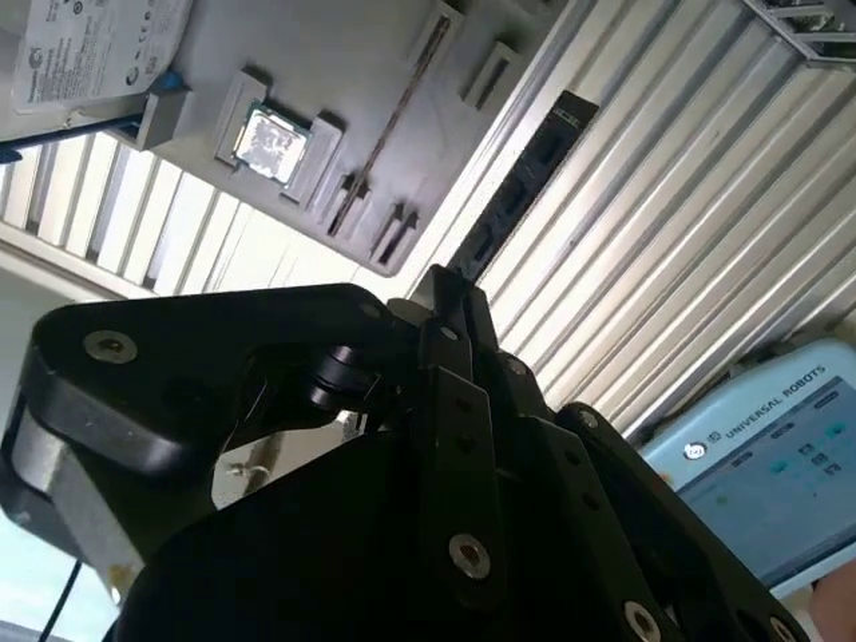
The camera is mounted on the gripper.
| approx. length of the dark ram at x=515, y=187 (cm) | 5.6 |
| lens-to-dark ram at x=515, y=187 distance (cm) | 14.8 |
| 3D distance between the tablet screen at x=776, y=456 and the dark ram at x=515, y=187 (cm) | 33.9 |
